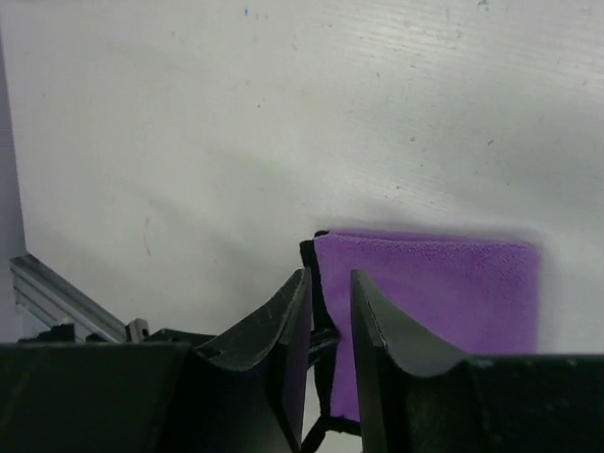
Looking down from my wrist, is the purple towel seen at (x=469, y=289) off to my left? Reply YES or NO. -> NO
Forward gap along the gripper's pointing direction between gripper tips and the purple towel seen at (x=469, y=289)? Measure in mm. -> Roughly 42 mm ahead of the tips.
